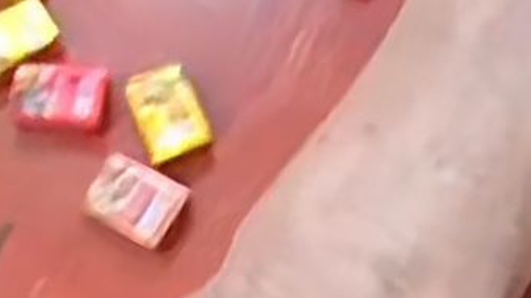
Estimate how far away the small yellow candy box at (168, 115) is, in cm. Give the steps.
Edges: (149, 69), (184, 156)
True size ≈ 2.5 cm
Size in the image = √((184 - 149)² + (156 - 69)²) = 94 px
Focal length ≈ 1100 px
Depth = focal length · true size / size in the image = 1100 · 2.5 / 94 = 29.3 cm
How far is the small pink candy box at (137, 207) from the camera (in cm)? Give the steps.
Edges: (96, 175), (174, 222)
True size ≈ 2.4 cm
Size in the image = √((174 - 96)² + (222 - 175)²) = 91 px
Depth = focal length · true size / size in the image = 1100 · 2.4 / 91 = 29.0 cm
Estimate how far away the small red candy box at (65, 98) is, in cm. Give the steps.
Edges: (9, 98), (108, 98)
True size ≈ 2.7 cm
Size in the image = 108 - 9 = 99 px
Depth = focal length · true size / size in the image = 1100 · 2.7 / 99 = 30.0 cm
